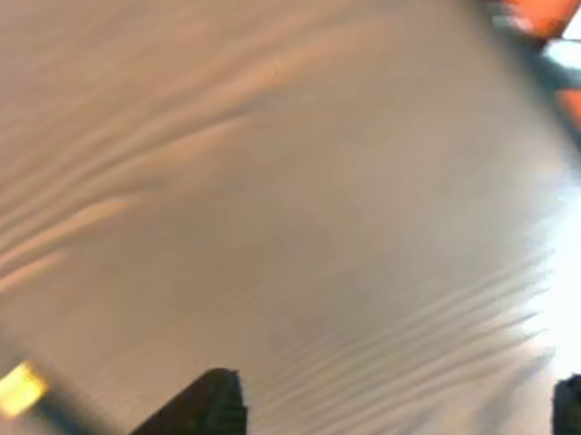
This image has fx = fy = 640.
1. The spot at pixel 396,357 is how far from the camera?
33.8 cm
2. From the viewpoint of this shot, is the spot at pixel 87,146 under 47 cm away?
yep
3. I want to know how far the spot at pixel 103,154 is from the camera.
36.2 cm
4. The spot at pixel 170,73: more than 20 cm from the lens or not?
yep
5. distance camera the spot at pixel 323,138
32.1 cm
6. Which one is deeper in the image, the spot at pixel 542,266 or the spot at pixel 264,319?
the spot at pixel 264,319
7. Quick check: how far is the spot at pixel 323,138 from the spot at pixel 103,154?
12.3 cm
